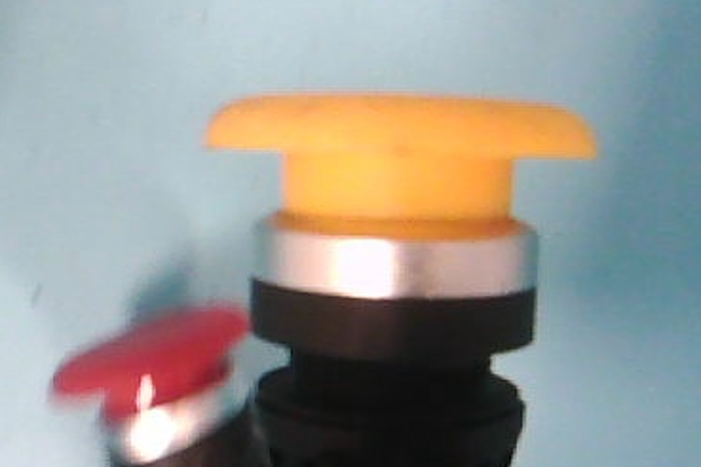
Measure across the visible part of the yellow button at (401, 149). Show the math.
Actual span: about 1.3 cm
Edges: (401, 95), (401, 234)
Span in the image = 234 - 95 = 139 px
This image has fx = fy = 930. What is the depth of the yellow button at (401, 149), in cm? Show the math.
Distance from the camera = focal length * actual span / span in the image = 930 * 1.3 / 139 = 8.7 cm
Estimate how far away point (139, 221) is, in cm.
21.1
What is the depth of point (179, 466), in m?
0.173
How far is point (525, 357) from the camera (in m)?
0.222
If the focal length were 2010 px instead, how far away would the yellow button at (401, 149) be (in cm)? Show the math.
Distance from the camera = focal length * actual span / span in the image = 2010 * 1.3 / 139 = 18.8 cm
